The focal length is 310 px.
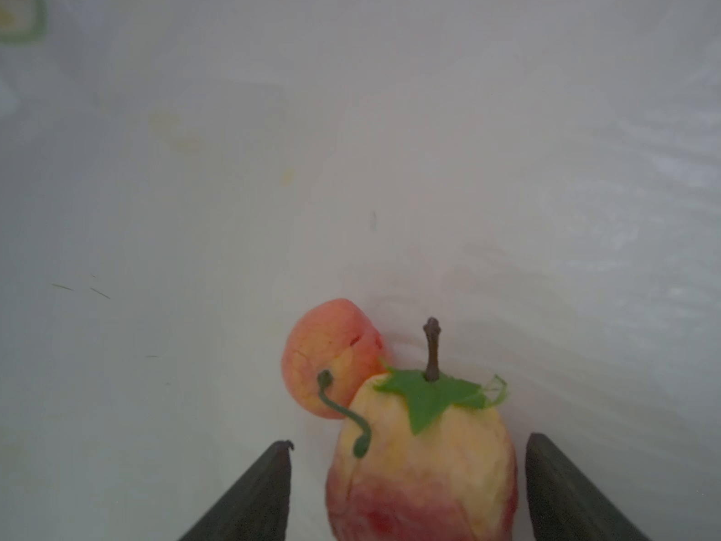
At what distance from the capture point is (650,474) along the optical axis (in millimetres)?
82

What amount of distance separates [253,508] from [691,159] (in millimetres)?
163

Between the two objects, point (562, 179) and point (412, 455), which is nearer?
point (412, 455)

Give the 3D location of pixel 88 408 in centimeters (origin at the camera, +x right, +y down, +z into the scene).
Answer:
(-17.1, 8.2, 20.3)

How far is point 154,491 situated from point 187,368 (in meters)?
0.057

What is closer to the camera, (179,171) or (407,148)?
(407,148)

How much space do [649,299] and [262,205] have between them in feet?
0.576

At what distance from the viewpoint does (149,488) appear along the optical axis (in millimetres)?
163

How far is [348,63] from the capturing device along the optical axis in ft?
0.578

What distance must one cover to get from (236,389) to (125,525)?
0.298ft

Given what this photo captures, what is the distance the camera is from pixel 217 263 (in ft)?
0.598

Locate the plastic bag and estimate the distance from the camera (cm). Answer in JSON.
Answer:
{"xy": [402, 139], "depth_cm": 14.8}

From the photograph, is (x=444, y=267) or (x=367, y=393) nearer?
(x=367, y=393)

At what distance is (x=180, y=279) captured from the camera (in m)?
0.194

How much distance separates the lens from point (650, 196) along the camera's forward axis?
98mm

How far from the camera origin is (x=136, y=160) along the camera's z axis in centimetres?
25.6

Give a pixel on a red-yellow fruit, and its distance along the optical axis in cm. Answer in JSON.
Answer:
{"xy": [422, 475], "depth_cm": 7.6}

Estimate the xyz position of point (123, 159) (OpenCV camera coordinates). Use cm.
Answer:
(-19.5, -8.6, 26.5)

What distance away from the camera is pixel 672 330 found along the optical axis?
0.088m
